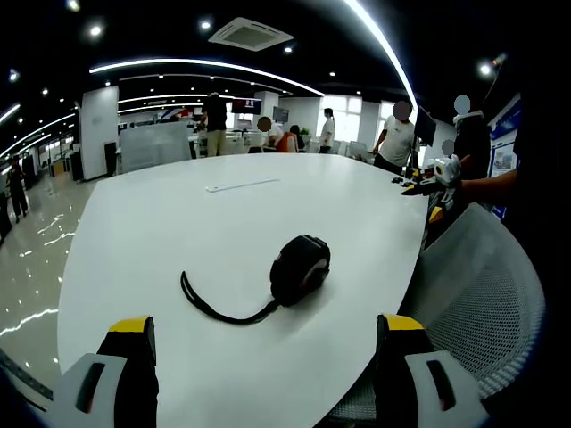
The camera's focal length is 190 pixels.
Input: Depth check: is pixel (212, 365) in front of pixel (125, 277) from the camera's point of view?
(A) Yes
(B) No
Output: A
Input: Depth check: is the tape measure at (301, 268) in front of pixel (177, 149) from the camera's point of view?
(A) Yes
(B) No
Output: A
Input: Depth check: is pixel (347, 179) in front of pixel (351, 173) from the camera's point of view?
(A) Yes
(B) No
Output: A
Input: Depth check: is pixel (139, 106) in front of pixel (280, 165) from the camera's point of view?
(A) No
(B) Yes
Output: A
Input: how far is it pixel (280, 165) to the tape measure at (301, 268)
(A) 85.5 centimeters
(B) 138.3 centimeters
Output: A
